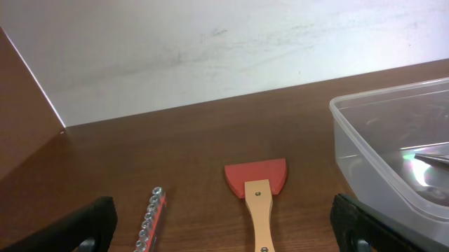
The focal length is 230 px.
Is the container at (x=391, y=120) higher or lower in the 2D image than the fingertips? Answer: higher
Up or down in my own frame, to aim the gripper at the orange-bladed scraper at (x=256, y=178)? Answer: down
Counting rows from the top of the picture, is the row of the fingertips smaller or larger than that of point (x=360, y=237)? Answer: smaller
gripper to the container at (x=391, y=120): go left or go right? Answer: right
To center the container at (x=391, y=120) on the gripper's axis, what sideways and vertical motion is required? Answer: right 9 in, then down 2 in
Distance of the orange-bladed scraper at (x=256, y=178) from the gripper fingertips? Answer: 10 in
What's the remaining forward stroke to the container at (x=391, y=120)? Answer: 8 in
